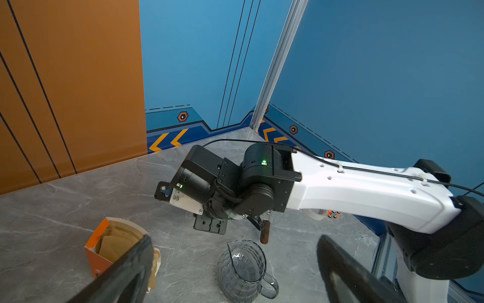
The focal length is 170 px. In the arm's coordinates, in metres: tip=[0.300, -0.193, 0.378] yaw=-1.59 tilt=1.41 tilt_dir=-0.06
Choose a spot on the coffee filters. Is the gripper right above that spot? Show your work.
Coffee filters: at (118, 242)
Spot straight below the gripper: below the image
Offset right in the image ≈ -0.144 m
Offset up in the image ≈ 0.106 m
Image right, in the arm's axes = (cos(yaw), sin(yaw)) = (cos(-1.59), sin(-1.59)) = (-0.019, -1.000)
Image up, in the arm's axes = (-sin(yaw), cos(yaw)) = (1.000, -0.019)
Move = offset right × image right + offset up × image up = -0.144 × (-0.019, -1.000) + 0.106 × (1.000, -0.019) = (0.109, 0.142) m
Target = tip + move = (0.300, -0.193) + (0.109, 0.142) = (0.409, -0.051) m
Distance to move = √(0.109² + 0.142²) = 0.179 m
Lined up (within 0.02 m)? 0.179 ≥ 0.02, so no
